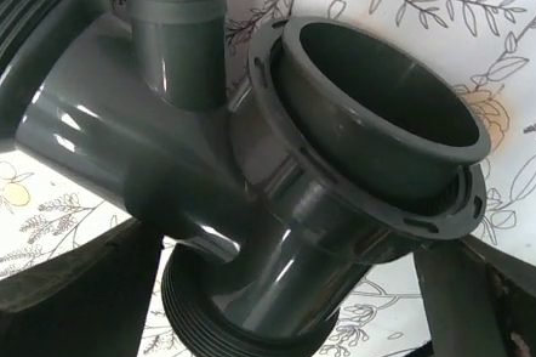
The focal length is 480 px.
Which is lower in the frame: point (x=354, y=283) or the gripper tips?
point (x=354, y=283)
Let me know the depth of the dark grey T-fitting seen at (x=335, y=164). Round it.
10 centimeters
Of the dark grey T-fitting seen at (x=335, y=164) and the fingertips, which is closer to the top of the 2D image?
the dark grey T-fitting seen at (x=335, y=164)
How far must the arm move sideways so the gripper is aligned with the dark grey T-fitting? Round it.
1 centimeter right
